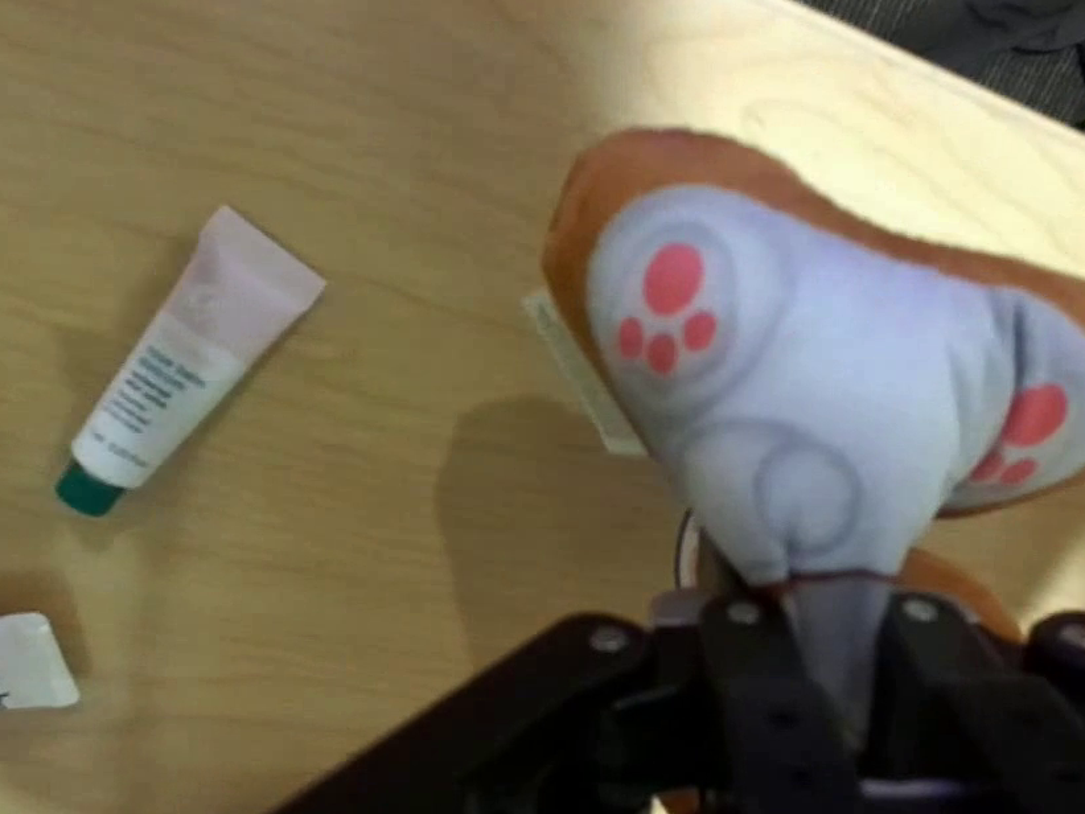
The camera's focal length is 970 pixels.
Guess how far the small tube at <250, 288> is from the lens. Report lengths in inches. 7.8 inches
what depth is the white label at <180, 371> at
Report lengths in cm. 19.7 centimetres
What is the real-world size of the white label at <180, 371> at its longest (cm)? 3.6 centimetres
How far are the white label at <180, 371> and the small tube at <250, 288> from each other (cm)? 2.2 centimetres
